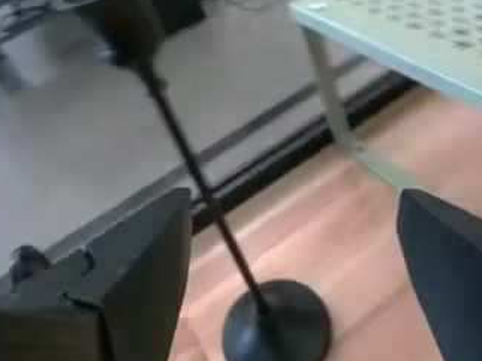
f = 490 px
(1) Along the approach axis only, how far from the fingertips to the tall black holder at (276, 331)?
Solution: 13.3 centimetres
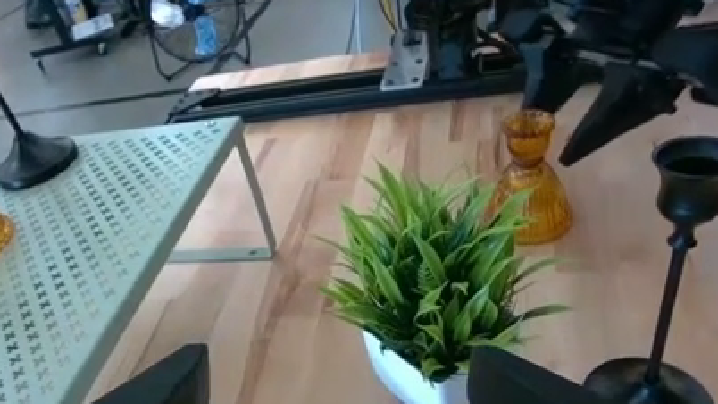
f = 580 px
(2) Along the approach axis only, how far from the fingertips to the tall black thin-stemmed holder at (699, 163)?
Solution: 14.2 centimetres
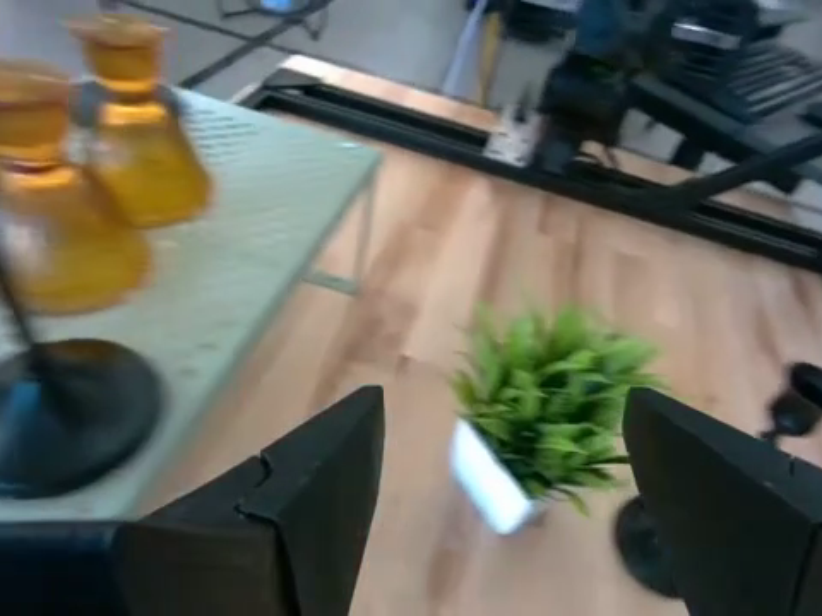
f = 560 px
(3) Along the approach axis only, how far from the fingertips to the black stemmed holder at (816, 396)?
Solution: 14.4 centimetres
